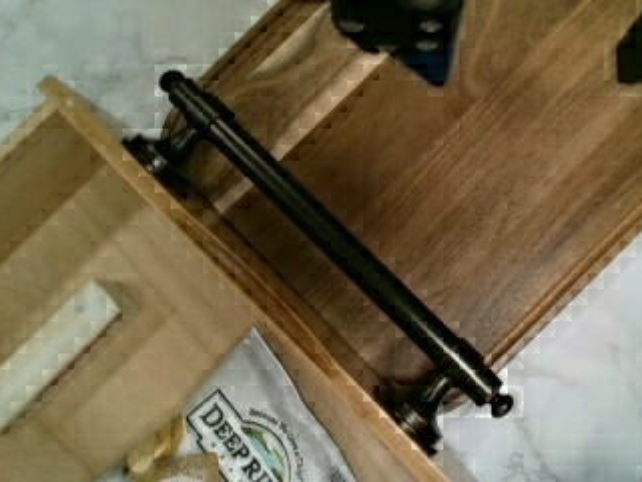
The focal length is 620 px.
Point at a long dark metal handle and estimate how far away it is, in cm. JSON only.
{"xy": [209, 115], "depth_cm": 39.4}
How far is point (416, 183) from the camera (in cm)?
45.8
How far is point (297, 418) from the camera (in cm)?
40.4
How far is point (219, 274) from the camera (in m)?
0.357
